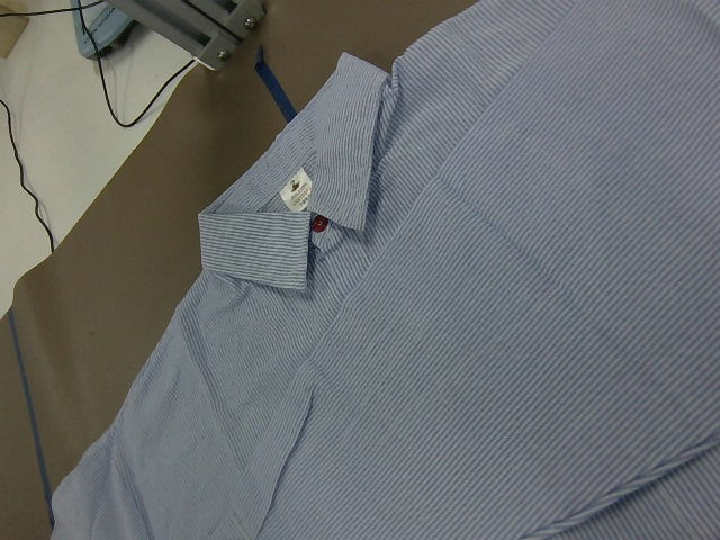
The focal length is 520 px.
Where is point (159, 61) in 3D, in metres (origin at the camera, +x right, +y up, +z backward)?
(-0.260, 0.266, -0.668)

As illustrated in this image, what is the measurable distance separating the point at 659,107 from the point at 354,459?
0.244m

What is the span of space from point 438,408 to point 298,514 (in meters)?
0.117

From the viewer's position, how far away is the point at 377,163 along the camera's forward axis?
323 mm

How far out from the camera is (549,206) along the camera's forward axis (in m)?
0.264

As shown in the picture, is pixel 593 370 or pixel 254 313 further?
pixel 254 313

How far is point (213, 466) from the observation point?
1.202ft

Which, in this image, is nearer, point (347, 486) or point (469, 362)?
point (469, 362)

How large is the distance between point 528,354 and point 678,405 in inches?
2.61

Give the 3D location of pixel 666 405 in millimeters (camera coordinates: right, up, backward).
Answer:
(131, -59, -224)

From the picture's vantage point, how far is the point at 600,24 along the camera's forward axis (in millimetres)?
264

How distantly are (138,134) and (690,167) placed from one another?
2.066ft

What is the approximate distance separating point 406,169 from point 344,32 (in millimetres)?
123

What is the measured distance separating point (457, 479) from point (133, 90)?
25.56 inches

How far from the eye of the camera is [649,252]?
0.236 metres

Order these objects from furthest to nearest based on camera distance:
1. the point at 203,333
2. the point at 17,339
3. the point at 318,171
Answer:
the point at 17,339, the point at 203,333, the point at 318,171

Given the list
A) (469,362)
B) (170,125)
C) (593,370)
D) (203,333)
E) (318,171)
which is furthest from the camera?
(170,125)

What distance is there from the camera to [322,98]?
358 mm

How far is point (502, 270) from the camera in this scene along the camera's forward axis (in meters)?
0.272

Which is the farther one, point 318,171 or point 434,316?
point 318,171

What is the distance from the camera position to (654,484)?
22.3 cm

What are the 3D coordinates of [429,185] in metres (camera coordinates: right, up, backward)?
(0.039, 0.048, -0.300)

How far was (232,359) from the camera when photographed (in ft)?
1.226
